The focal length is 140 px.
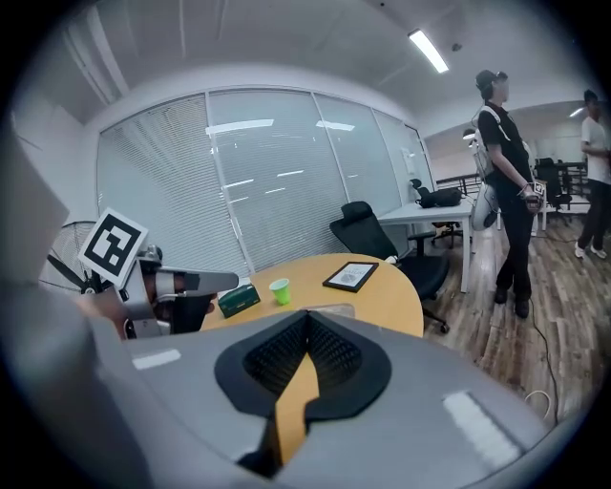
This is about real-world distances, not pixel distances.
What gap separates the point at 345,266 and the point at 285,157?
104.6 cm

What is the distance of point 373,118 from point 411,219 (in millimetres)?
1772

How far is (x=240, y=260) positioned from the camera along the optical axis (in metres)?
1.000

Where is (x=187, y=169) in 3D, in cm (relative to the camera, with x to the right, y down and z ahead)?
(-86.7, -52.3, 79.7)

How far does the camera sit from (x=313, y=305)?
44.5cm

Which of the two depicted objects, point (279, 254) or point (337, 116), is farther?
point (337, 116)

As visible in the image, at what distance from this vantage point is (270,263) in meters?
1.108

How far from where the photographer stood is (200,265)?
2.840 ft

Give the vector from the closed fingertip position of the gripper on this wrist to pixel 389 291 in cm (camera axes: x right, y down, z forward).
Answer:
(25.1, 9.5, 27.5)

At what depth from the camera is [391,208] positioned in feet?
6.034

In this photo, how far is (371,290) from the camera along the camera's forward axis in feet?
1.375

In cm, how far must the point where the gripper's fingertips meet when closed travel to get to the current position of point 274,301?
47.9

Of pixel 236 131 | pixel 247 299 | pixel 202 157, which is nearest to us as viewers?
pixel 247 299

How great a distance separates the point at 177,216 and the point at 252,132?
0.886 meters

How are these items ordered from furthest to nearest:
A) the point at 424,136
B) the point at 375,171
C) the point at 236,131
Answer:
the point at 424,136 → the point at 375,171 → the point at 236,131

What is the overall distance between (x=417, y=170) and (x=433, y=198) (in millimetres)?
1752

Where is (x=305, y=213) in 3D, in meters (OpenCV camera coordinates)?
(-0.024, -0.246, 1.230)

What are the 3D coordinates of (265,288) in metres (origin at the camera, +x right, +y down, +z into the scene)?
(-0.203, 0.228, 0.664)

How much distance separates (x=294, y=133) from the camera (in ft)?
3.800

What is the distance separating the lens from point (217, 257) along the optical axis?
925 mm

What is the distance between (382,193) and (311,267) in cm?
156.7

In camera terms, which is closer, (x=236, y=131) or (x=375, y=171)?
(x=236, y=131)

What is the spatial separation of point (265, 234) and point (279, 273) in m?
0.392

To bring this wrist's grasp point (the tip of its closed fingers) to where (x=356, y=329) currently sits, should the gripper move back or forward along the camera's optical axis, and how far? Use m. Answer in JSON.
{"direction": "back", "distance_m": 0.030}

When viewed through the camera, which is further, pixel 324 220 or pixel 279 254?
pixel 324 220

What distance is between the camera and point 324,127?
4.288ft

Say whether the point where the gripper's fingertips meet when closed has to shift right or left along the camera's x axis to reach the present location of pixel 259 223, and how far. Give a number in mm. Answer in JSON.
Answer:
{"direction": "left", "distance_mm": 363}
